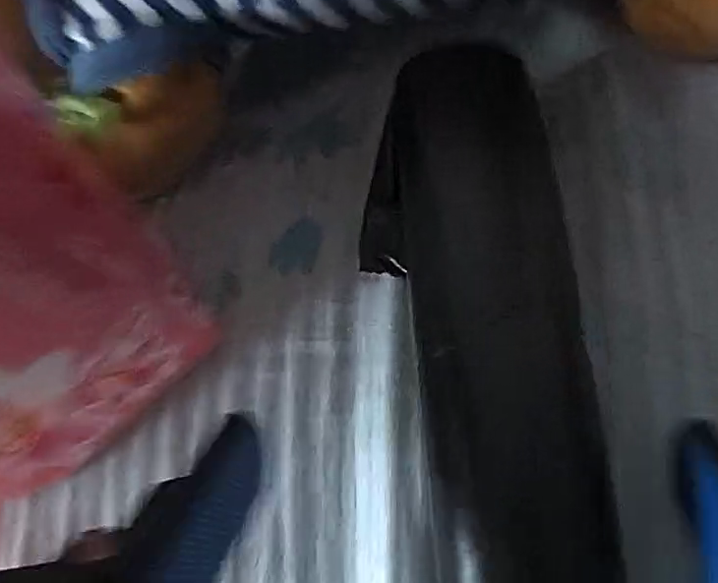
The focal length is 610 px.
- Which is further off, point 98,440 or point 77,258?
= point 98,440
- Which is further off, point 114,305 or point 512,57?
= point 512,57
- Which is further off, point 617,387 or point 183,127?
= point 183,127
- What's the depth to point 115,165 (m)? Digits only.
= 0.157
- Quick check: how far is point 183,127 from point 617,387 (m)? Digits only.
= 0.132
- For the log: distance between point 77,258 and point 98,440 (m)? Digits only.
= 0.068
